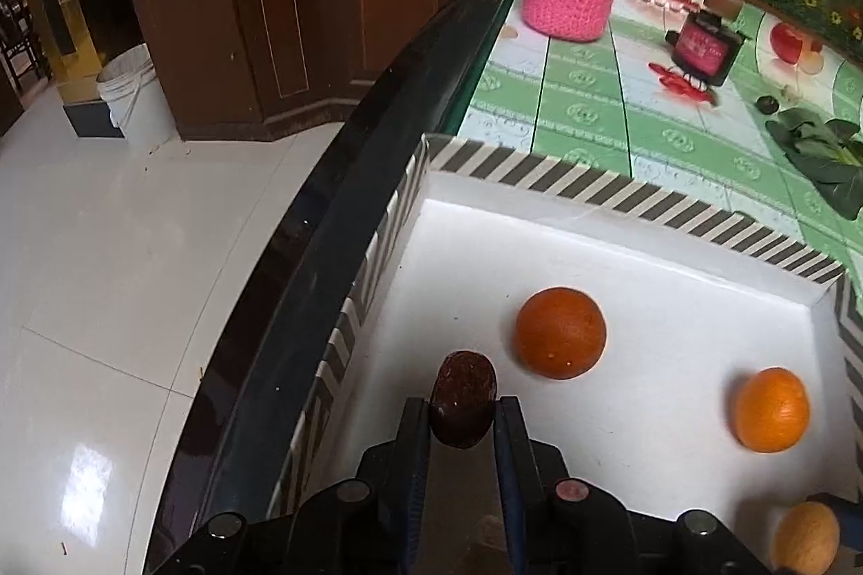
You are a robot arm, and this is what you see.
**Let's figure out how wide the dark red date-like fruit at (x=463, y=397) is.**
About 1.8 centimeters.

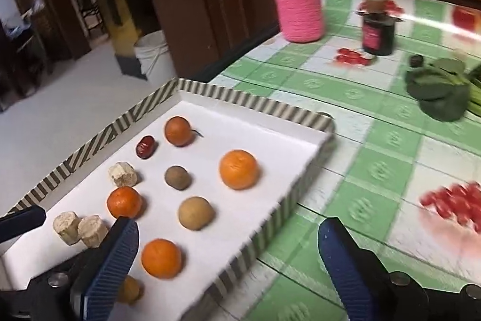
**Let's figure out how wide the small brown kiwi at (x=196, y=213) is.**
About 2.9 centimeters.

